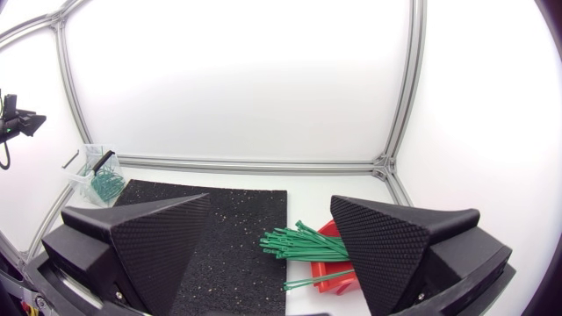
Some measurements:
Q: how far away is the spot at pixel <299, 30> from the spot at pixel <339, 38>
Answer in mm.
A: 112 millimeters
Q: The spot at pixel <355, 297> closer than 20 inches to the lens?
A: yes
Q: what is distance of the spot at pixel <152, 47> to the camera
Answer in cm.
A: 48.3 centimeters
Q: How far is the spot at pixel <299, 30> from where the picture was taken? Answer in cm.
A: 46.0 centimeters
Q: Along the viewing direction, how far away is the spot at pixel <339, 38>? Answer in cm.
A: 46.3 centimeters
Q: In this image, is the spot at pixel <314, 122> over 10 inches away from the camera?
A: yes
